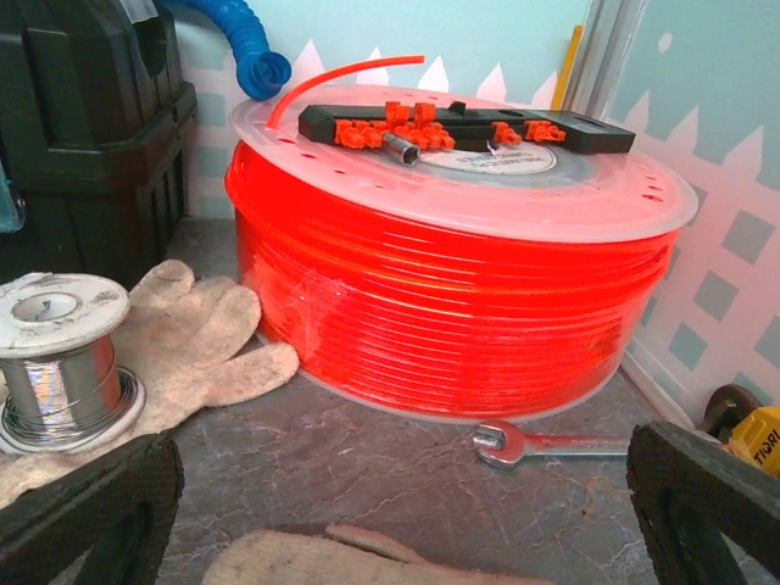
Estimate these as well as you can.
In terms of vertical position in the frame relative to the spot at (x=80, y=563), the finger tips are further up.
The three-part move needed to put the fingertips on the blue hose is 8.7cm left, 6.2cm up and 27.0cm forward.
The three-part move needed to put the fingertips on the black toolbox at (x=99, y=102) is 15.1cm left, 5.0cm up and 18.2cm forward.
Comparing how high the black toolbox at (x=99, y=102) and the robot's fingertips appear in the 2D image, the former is higher.
